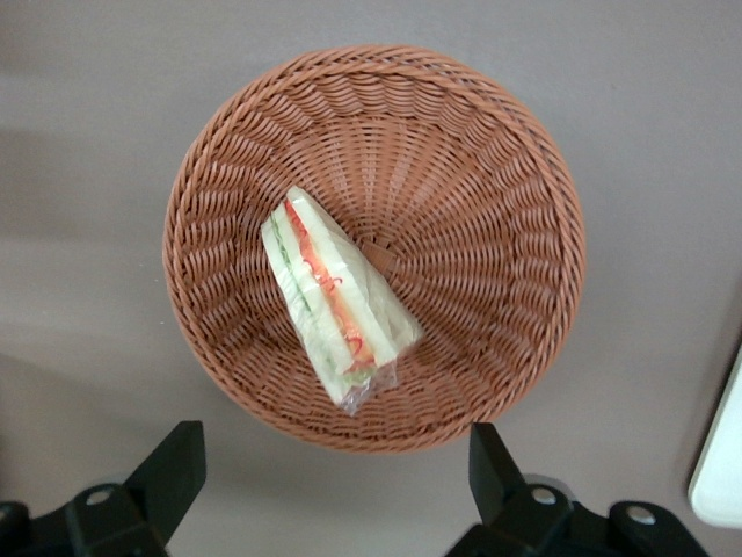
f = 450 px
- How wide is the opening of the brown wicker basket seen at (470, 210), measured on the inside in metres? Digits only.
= 0.272
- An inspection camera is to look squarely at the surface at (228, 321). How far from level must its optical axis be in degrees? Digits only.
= 31
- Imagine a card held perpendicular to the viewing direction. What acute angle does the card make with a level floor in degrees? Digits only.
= 17
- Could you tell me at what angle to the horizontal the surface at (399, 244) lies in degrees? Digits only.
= 7
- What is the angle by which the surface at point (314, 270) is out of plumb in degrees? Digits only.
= 49
